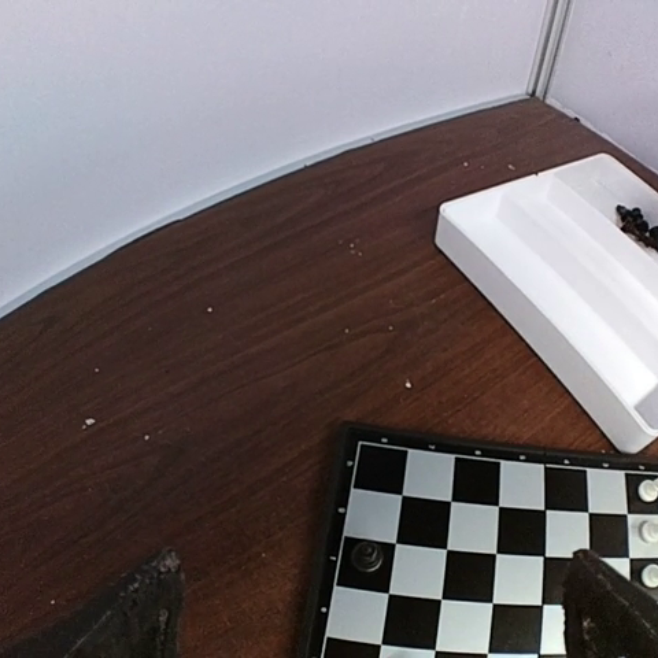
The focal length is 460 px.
Operator: Robot, is the black pawn at (365, 554) under 8 centimetres from your finger tips?
(a) No (b) Yes
Robot: a
Operator: Is the board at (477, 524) sitting left or right of the fingertips?
(a) right (b) left
Robot: a
Operator: left or right of the gripper, the white tray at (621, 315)?
(a) right (b) left
Robot: a
Operator: Give the along-axis distance from the fingertip plane to the board.
(a) 20 centimetres (b) 14 centimetres (c) 7 centimetres (d) 9 centimetres
Robot: b
